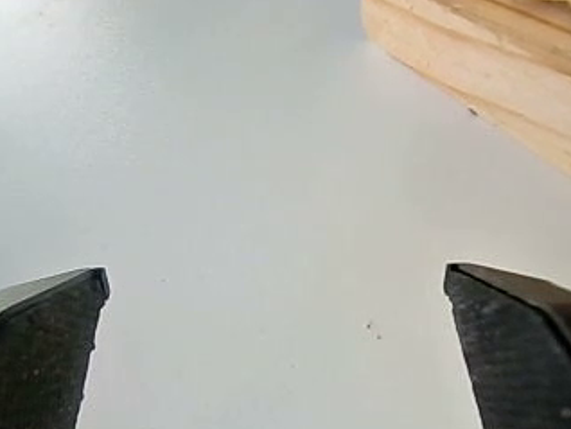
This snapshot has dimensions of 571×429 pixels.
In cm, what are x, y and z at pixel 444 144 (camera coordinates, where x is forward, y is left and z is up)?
(14.2, -4.0, 1.8)

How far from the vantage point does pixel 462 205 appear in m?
0.130

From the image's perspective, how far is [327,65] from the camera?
0.174 metres

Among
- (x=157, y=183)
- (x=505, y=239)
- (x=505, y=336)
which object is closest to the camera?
(x=505, y=336)

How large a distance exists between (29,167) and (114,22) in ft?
0.257

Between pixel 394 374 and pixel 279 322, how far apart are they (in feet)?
0.095

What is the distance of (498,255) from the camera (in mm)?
120

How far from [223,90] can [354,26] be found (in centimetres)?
4.7

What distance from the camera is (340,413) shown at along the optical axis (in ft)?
0.359

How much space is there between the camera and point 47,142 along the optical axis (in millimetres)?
195

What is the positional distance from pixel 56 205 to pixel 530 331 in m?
0.148

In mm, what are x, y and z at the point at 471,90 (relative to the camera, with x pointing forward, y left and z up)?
(141, -46, 31)

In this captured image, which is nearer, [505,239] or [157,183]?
[505,239]

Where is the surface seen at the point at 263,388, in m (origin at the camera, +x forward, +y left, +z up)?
(0.117, 0.005, -0.038)

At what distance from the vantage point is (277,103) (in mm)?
171

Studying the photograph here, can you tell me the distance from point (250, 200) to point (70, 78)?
0.112 metres

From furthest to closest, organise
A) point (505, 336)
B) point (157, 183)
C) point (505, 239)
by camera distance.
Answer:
point (157, 183)
point (505, 239)
point (505, 336)

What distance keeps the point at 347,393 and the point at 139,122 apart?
0.392ft

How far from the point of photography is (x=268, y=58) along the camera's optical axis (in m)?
0.185

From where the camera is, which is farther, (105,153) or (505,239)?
(105,153)

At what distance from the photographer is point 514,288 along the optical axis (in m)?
0.079

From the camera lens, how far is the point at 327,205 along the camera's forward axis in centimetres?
14.2

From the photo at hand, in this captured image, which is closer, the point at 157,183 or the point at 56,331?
the point at 56,331
